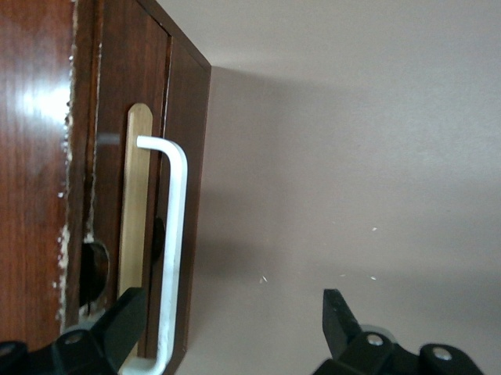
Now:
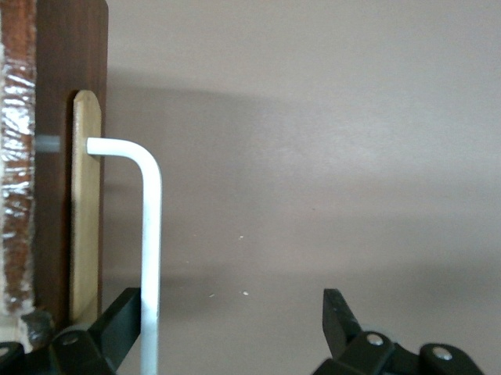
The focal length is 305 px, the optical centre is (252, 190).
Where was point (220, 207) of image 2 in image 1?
[359, 200]
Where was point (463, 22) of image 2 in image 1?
out of view
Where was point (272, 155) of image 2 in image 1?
[413, 157]
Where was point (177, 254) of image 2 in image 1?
[318, 236]
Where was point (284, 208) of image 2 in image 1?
[419, 206]
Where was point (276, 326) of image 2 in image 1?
[399, 311]
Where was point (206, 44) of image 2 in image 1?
[360, 55]
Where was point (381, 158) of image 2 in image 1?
out of view
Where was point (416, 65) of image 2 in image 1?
out of view
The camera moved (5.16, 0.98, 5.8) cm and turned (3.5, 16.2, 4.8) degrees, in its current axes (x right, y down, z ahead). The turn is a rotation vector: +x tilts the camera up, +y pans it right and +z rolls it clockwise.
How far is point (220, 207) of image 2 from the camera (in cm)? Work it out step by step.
Match in image 1: (359, 200)
Lens distortion: small
Corrected for the turn = (359, 200) rotated by (-3.5, -16.2, -4.8) degrees = (270, 213)
Parallax in x = 270 − 220 = 50 px
Pixels from centre = 270 − 252 = 18 px
Depth = (focal length × move right − pixels from centre × move ahead) / parallax = (305 × 5.16 − 18 × 5.8) / 50 = (1573.8 − 104.4) / 50 = 1469.4 / 50 = 29.4 cm
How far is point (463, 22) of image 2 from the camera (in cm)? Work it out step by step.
Match in image 1: out of view, so can't triangulate
Estimated depth ≈ 31.9 cm
